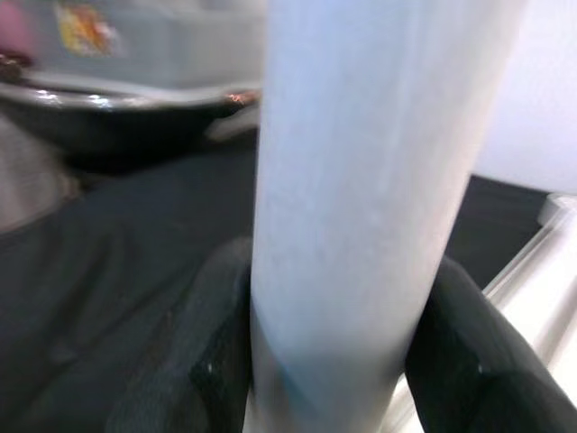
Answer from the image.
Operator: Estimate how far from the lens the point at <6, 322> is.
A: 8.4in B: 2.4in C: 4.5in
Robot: A: 8.4in
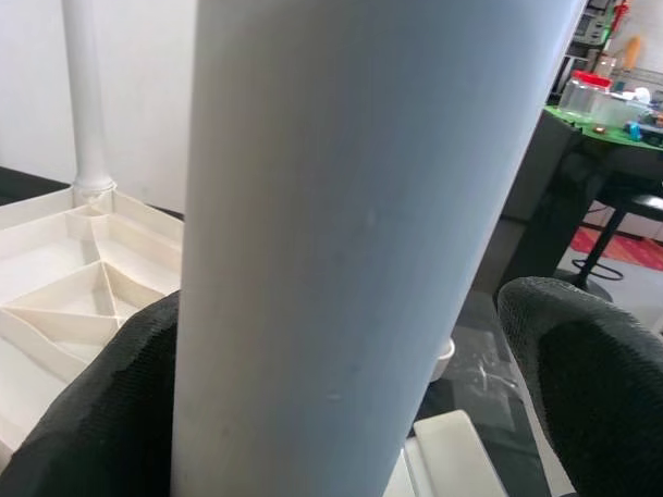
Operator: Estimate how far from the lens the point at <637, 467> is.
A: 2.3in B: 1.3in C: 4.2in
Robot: A: 2.3in
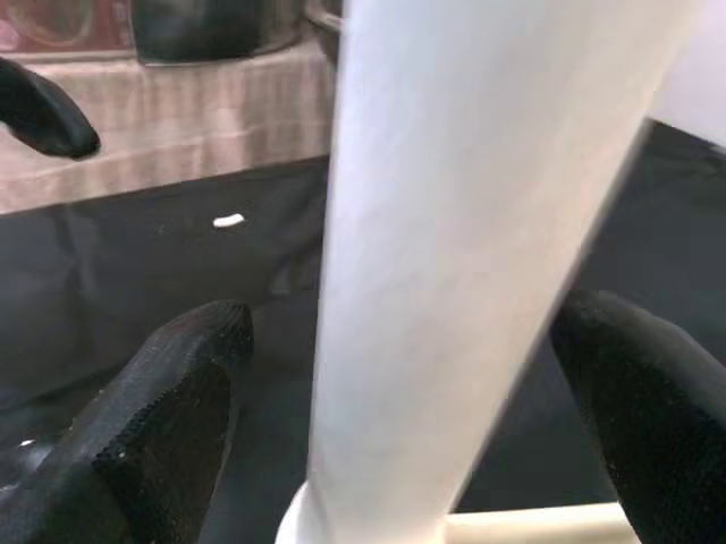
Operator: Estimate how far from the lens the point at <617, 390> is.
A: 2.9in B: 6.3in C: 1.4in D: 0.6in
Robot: A: 2.9in
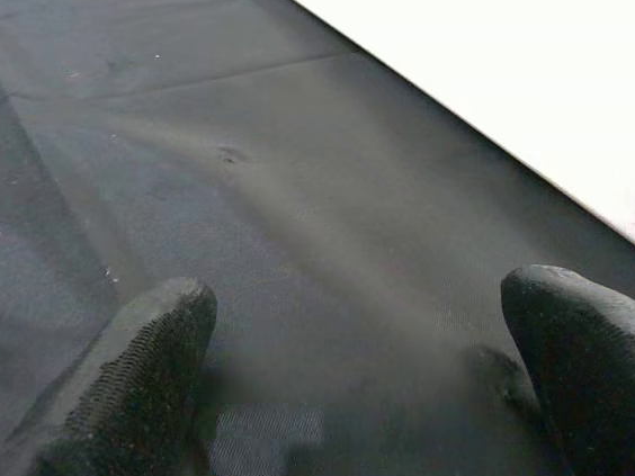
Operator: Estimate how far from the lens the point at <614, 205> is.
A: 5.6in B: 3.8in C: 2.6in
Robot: A: 5.6in
